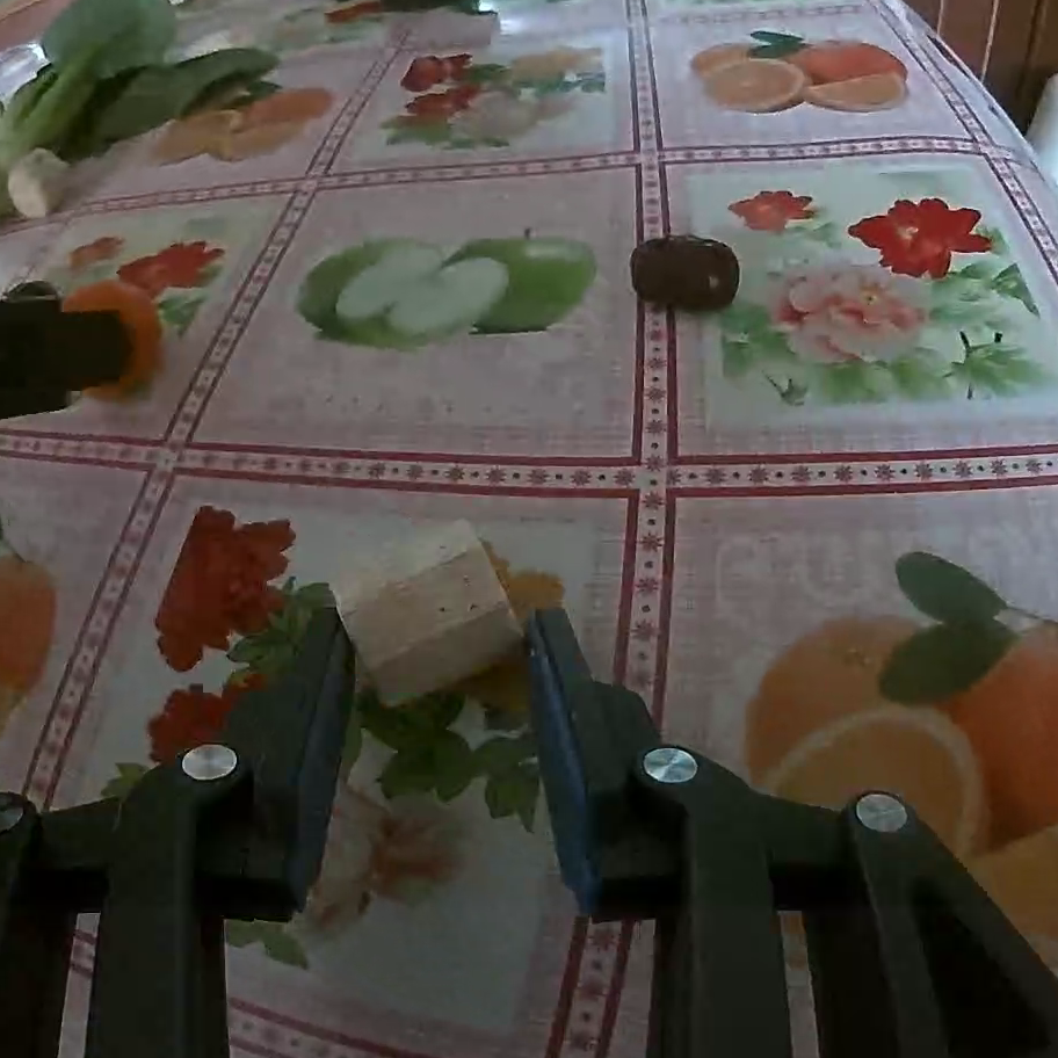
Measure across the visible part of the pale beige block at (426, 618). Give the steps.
True size ≈ 2.6 cm
Edge pixels: (394, 548), (456, 683)
Size in the image = √((456 − 394)² + (683 − 548)²) = 149 px
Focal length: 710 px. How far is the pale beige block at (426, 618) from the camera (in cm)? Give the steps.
Depth = focal length × true size ÷ size in the image = 710 × 2.6 ÷ 149 = 12.4 cm
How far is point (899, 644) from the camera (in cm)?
10.6
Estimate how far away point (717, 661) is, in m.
0.117
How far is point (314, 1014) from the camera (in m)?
0.096
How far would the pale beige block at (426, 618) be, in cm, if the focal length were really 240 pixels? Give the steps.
Depth = focal length × true size ÷ size in the image = 240 × 2.6 ÷ 149 = 4.2 cm
